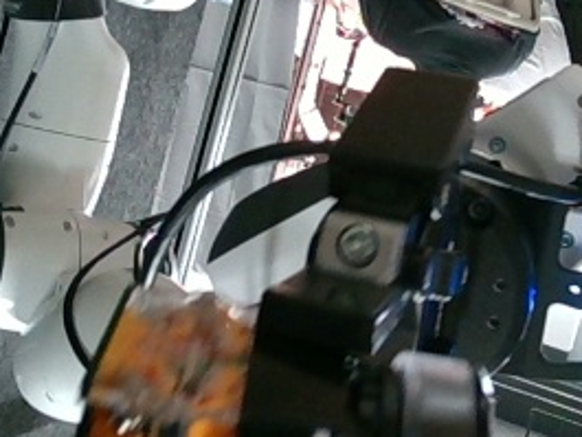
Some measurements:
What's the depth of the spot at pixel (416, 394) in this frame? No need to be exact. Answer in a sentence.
Measured from the camera, the spot at pixel (416, 394) is 20 centimeters away.

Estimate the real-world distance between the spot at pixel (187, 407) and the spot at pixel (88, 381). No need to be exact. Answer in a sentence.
In the real scene, the spot at pixel (187, 407) and the spot at pixel (88, 381) are separated by 3 centimeters, point to point.

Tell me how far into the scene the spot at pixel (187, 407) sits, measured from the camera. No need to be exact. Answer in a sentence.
The camera sees the spot at pixel (187, 407) at a depth of 20 centimeters.

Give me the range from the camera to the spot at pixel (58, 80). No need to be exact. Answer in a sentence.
The estimated depth of the spot at pixel (58, 80) from the camera is 72 centimeters.

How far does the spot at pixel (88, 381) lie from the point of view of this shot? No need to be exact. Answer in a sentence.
By my estimate, the spot at pixel (88, 381) is 21 centimeters from the camera.

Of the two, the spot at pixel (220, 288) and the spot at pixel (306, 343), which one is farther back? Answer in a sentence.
Of the spot at pixel (220, 288) and the spot at pixel (306, 343), the more distant from the viewpoint is the spot at pixel (220, 288).

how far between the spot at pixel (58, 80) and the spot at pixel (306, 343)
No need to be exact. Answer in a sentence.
The vector from the spot at pixel (58, 80) to the spot at pixel (306, 343) has a length of 57 centimeters.

